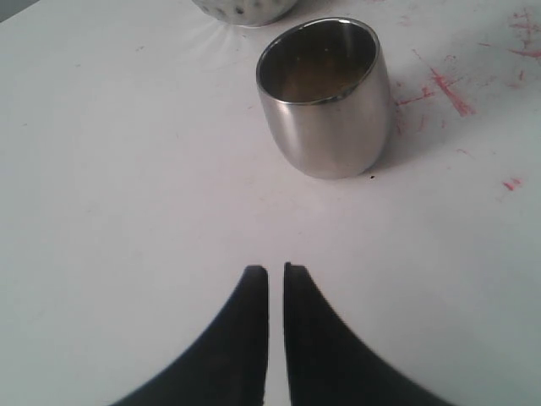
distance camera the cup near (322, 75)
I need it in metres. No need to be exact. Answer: Looks like 0.37 metres.
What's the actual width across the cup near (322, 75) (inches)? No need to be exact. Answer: My estimate is 4 inches.
